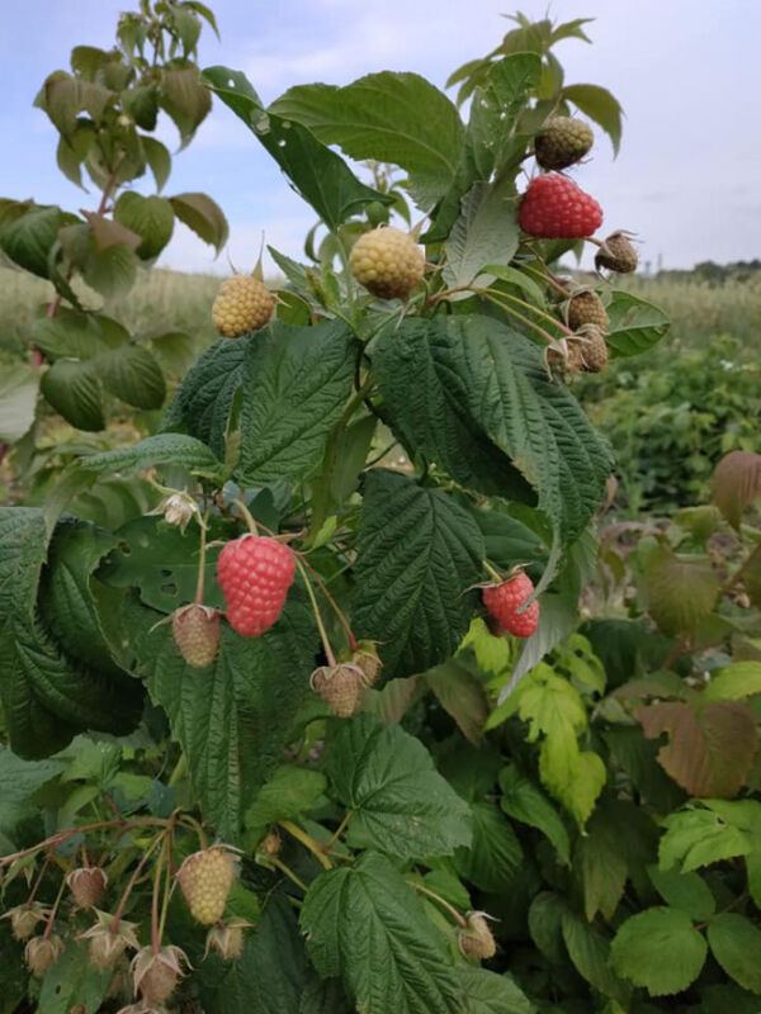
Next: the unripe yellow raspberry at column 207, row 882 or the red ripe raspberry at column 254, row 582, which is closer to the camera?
The red ripe raspberry is closest.
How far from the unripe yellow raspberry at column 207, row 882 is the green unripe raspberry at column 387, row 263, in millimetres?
It comes to 174 millimetres.
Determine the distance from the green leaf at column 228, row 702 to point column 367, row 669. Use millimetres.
roughly 40 millimetres
